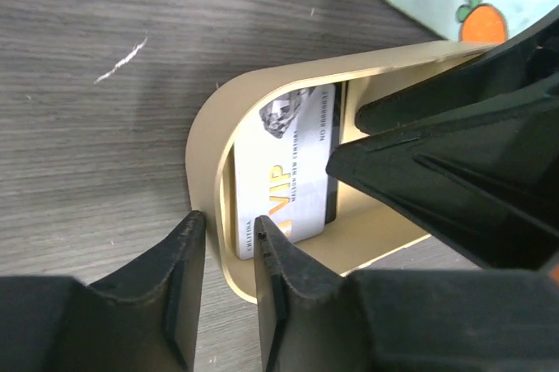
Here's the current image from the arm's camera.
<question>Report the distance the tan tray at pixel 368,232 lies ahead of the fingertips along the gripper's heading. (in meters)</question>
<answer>Approximately 0.023 m</answer>
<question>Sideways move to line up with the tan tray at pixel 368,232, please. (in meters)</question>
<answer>0.079 m right</answer>
